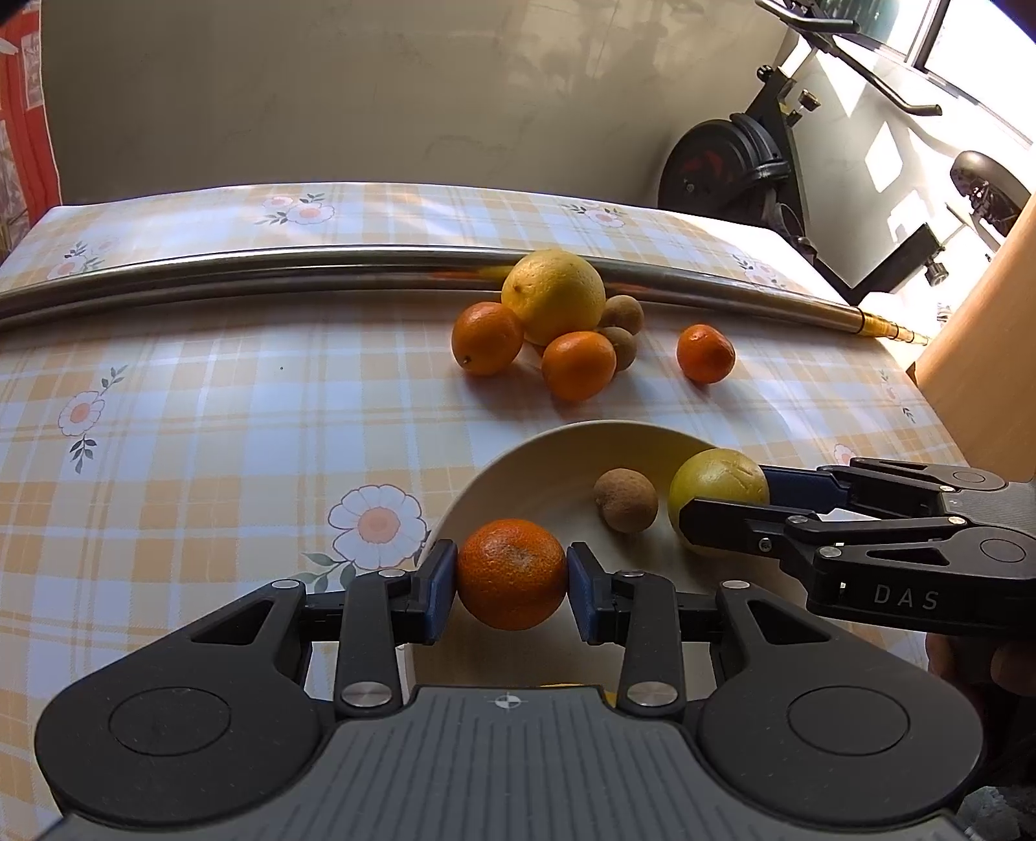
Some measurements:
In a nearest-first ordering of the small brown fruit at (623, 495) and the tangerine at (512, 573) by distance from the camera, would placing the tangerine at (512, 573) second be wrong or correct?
Wrong
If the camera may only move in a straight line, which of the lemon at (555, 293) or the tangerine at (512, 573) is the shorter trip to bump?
The tangerine
